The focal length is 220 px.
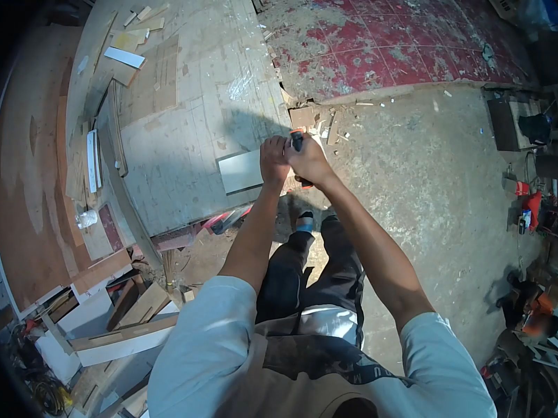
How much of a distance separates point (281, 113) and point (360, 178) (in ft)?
2.830

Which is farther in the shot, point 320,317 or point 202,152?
point 202,152

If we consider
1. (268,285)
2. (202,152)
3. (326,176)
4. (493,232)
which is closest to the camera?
(326,176)

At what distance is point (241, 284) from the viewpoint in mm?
277

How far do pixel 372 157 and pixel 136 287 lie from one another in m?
2.155

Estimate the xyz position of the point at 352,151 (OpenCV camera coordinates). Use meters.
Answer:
(0.447, -0.360, 1.242)

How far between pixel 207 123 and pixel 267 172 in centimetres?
26.5

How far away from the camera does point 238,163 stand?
0.596 metres

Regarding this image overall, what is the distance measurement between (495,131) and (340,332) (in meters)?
1.992

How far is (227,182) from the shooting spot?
617 millimetres

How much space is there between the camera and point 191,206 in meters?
0.658

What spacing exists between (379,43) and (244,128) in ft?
3.739

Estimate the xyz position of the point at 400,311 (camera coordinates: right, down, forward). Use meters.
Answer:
(0.191, 0.166, 0.275)

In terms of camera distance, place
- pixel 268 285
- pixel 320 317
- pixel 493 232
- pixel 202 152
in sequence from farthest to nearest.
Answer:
pixel 493 232
pixel 202 152
pixel 268 285
pixel 320 317

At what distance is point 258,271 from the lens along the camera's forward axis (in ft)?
1.091

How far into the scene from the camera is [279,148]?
0.543 meters

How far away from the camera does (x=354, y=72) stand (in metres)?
1.033

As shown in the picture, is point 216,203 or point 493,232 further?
point 493,232

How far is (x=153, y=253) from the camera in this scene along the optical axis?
68.6 cm

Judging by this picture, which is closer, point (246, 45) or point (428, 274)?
point (246, 45)

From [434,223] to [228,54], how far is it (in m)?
1.605

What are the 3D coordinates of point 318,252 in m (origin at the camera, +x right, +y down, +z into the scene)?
(0.255, 0.287, 1.380)

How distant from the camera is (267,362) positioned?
0.708 feet
